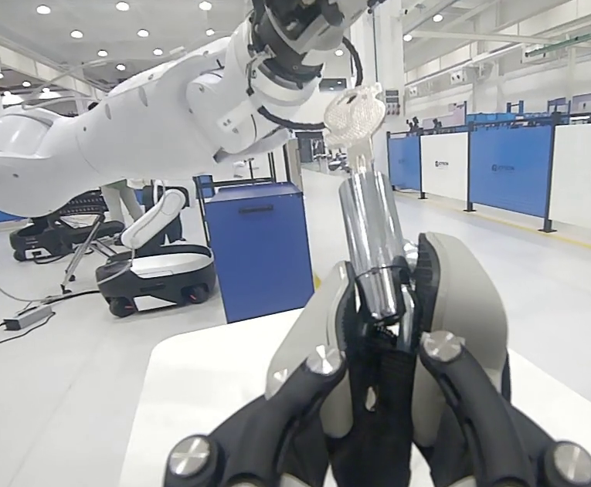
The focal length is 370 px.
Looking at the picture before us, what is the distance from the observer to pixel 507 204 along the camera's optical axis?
387.9cm

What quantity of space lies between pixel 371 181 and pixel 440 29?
7.137 meters

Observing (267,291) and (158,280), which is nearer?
(267,291)

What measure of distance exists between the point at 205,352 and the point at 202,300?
90.35 inches

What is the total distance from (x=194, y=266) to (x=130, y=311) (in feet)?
1.900

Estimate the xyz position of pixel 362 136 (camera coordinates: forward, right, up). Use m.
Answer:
(0.130, 0.025, 0.037)

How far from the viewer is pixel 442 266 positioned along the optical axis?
9.7cm

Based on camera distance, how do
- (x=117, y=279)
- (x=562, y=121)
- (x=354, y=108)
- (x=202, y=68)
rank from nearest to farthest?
1. (x=354, y=108)
2. (x=202, y=68)
3. (x=117, y=279)
4. (x=562, y=121)

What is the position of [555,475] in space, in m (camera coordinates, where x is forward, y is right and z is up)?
(0.055, 0.046, -0.042)

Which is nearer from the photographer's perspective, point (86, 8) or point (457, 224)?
point (457, 224)

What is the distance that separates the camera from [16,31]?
6219 mm

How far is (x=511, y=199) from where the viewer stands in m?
3.826

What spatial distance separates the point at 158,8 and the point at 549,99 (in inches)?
242.44

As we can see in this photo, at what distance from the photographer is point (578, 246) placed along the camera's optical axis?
9.516 feet

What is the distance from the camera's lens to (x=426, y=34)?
5879 millimetres

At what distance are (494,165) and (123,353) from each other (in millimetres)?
4044

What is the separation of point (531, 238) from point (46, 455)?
3.835 m

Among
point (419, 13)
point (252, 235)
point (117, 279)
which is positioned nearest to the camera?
point (252, 235)

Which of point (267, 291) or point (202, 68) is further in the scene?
point (267, 291)

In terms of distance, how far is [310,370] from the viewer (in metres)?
0.085

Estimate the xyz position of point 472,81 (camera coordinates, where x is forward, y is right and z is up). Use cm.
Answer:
(572.6, 289.7, 266.0)

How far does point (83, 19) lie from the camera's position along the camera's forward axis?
20.979 feet

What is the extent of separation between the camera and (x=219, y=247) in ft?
5.646
